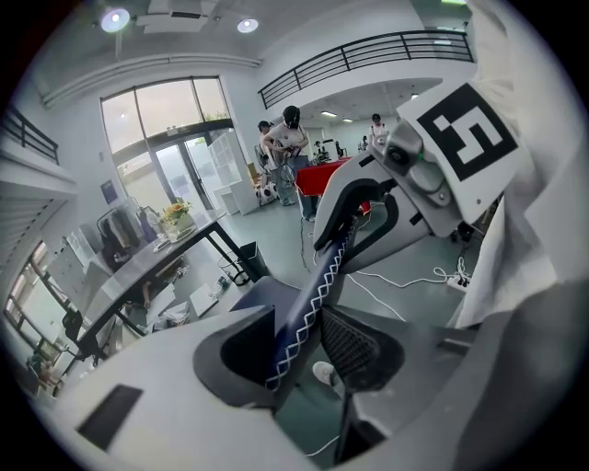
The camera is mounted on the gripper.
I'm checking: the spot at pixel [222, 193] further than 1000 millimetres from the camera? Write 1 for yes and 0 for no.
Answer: 1
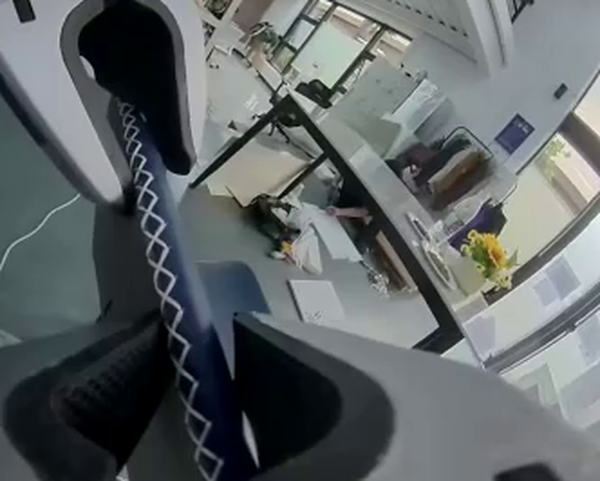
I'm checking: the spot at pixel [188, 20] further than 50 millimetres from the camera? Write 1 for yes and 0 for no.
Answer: 1
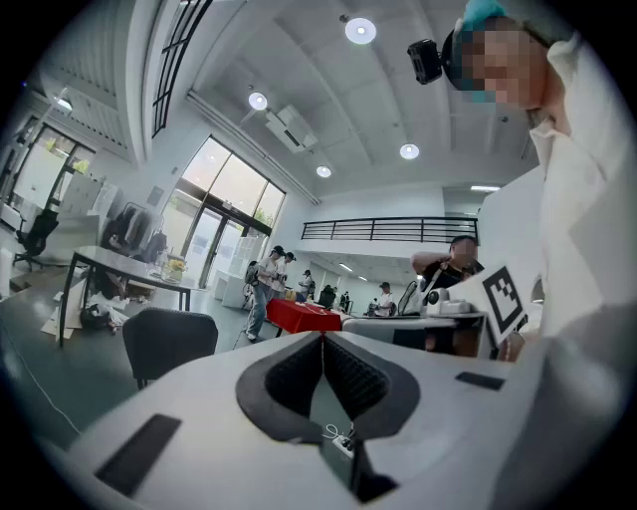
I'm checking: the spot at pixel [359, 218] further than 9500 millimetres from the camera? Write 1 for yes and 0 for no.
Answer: 0
